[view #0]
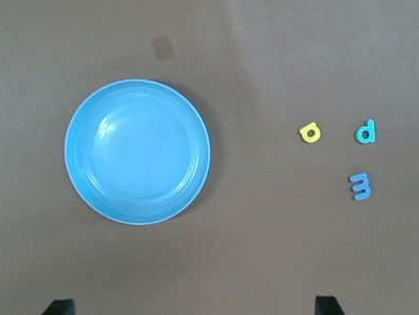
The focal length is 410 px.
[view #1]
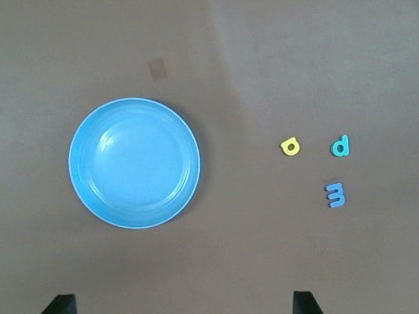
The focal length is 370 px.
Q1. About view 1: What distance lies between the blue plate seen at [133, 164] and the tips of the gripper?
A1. 42.0 cm

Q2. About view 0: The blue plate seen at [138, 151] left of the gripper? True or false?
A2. true

